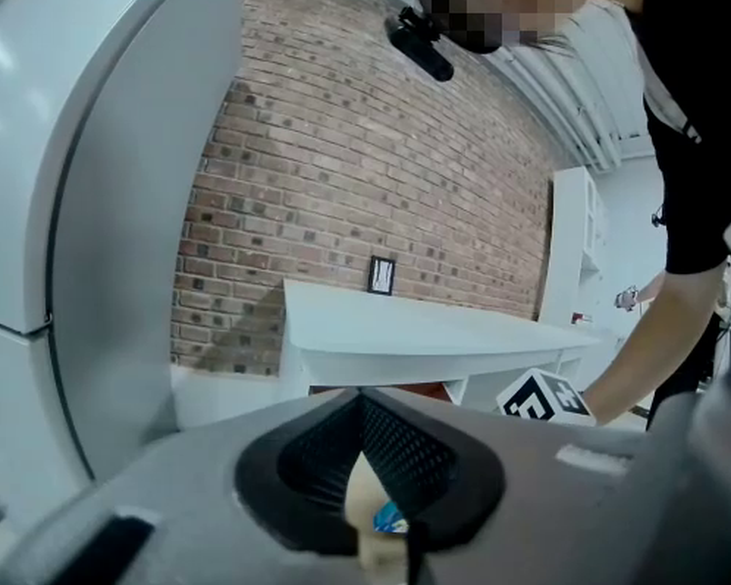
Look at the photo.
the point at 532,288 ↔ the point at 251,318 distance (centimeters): 179.4
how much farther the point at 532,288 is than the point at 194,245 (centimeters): 81.2
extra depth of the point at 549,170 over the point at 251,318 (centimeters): 67.1
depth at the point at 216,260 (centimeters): 66.5
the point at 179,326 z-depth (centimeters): 64.2
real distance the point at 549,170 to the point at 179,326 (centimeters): 262.7
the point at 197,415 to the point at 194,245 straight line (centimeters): 67.8
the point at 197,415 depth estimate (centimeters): 70.0
